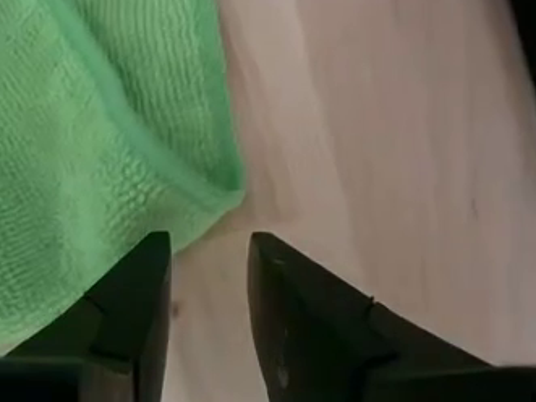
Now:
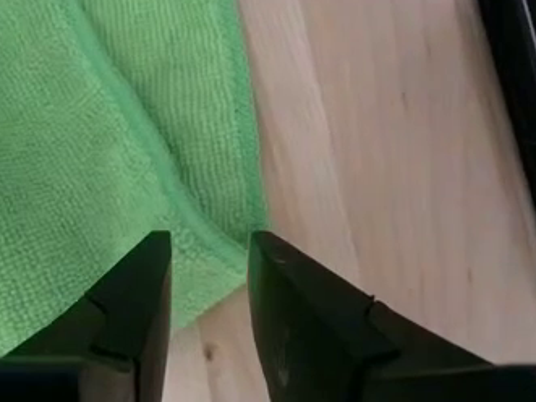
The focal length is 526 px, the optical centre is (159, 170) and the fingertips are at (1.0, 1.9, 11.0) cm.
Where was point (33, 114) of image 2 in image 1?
out of view
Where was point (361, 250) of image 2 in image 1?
[349, 181]
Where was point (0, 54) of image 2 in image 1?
out of view
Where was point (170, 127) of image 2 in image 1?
[121, 47]
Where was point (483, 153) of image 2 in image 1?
[487, 65]
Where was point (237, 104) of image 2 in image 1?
[197, 18]
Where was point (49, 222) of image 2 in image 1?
out of view
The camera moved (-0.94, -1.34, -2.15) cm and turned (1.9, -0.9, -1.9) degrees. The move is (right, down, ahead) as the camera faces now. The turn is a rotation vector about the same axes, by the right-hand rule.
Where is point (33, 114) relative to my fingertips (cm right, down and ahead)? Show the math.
In image 1: out of view, so can't triangulate
Estimated depth ≈ 15.2 cm
Right of the camera = (x - centre x) · depth / focal length = (33 - 159) · 15.2 / 526 = -3.6 cm
Down from the camera = (y - centre y) · depth / focal length = (114 - 170) · 15.2 / 526 = -1.6 cm
From the fingertips = (right, down, depth) - fingertips = (-3.6, -1.6, 15.2) - (1.0, 1.9, 11.0) = (-4.6, -3.5, 4.2) cm
If I closed now, would that point be between the fingertips? no
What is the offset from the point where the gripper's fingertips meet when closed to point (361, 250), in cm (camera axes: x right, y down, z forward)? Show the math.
In image 1: (349, 181)
Lens distortion: small
With the camera's turn undone = (349, 181) rotated by (-1.9, 0.9, 1.9) degrees = (358, 205)
Disparity in y = 205 - 250 = -45 px
Pixels from centre = 205 - 170 = 35 px
Depth = (focal length · move down - pixels from centre · move ahead) / disparity = (526 · (-1.34) - 35 · (-2.15)) / (-45) = (-704.84 - (-75.25)) / (-45) = -629.59 / (-45) = 14.0 cm
Right of the camera = (x - centre x) · depth / focal length = (361 - 159) · 14.0 / 526 = 5.4 cm
Down from the camera = (y - centre y) · depth / focal length = (250 - 170) · 14.0 / 526 = 2.1 cm
From the fingertips = (right, down, depth) - fingertips = (5.4, 2.1, 14.0) - (1.0, 1.9, 11.0) = (4.4, 0.2, 3.0) cm
If I closed now, would that point be between the fingertips? no
